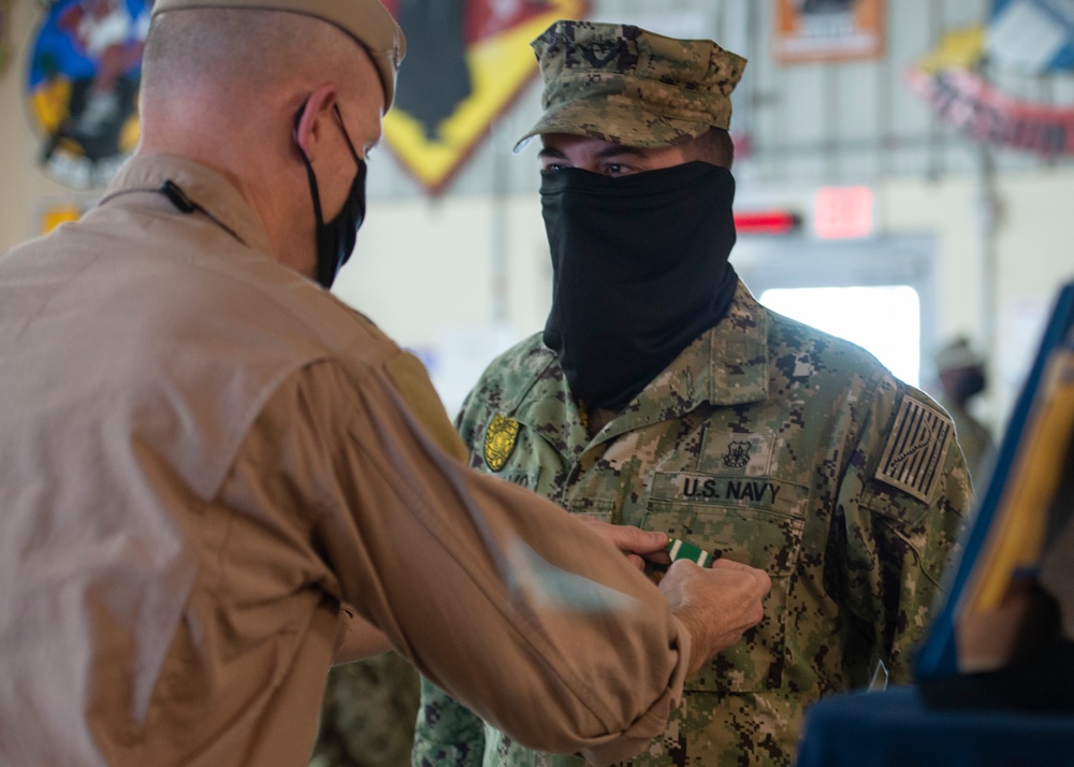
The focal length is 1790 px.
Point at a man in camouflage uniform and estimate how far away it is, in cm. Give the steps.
Location: (707, 408)
Endpoints: (583, 27), (787, 763)
Apparent size = √((787 - 583)² + (763 - 27)²) = 764 px
True size ≈ 73.6 cm
Depth = focal length · true size / apparent size = 1790 · 73.6 / 764 = 172.4 cm
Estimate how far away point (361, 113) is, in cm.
151.2
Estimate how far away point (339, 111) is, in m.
1.48
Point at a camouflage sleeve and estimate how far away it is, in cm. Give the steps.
Location: (439, 707)
Endpoints: (446, 765), (472, 391)
Apparent size = √((472 - 446)² + (765 - 391)²) = 375 px
True size ≈ 38.5 cm
Depth = focal length · true size / apparent size = 1790 · 38.5 / 375 = 183.8 cm
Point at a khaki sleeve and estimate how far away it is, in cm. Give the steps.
Location: (477, 574)
Endpoints: (280, 393), (657, 732)
Apparent size = √((657 - 280)² + (732 - 393)²) = 507 px
True size ≈ 38.7 cm
Depth = focal length · true size / apparent size = 1790 · 38.7 / 507 = 136.6 cm
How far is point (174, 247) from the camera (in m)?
1.38
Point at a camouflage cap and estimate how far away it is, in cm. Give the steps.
Location: (630, 85)
Endpoints: (542, 76), (731, 89)
Apparent size = √((731 - 542)² + (89 - 76)²) = 189 px
True size ≈ 18.5 cm
Depth = focal length · true size / apparent size = 1790 · 18.5 / 189 = 175.2 cm
